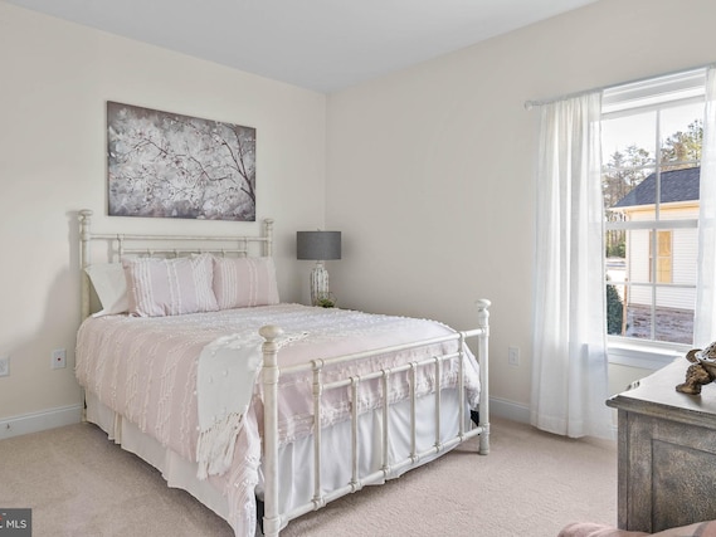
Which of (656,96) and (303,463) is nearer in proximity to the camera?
(303,463)

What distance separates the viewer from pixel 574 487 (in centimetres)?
236

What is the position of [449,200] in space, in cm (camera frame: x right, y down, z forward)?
(68, -50, 364)

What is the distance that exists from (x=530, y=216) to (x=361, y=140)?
5.69ft

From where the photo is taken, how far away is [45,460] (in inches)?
102

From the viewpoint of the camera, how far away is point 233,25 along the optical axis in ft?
10.4

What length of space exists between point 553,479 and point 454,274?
1.57m

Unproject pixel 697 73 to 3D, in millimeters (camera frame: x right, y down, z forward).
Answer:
(1759, -1011, 2581)

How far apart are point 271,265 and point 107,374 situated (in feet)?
4.93

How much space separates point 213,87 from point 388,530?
3345 millimetres

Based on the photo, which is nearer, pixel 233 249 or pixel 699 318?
pixel 699 318

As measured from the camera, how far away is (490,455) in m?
2.71

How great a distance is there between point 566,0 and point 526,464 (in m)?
2.62

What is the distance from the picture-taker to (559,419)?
2971 mm

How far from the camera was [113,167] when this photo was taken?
131 inches

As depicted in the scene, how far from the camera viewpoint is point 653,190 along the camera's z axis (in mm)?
2908

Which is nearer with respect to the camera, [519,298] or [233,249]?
[519,298]

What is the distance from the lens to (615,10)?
283 centimetres

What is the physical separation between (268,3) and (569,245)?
2.29 m

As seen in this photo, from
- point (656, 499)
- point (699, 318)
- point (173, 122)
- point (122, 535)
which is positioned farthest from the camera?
point (173, 122)

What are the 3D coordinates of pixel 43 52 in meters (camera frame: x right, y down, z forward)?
(-1.98, -1.36, 3.04)

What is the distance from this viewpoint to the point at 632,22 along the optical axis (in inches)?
109

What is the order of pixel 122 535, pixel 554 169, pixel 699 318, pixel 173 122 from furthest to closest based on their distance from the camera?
pixel 173 122 → pixel 554 169 → pixel 699 318 → pixel 122 535
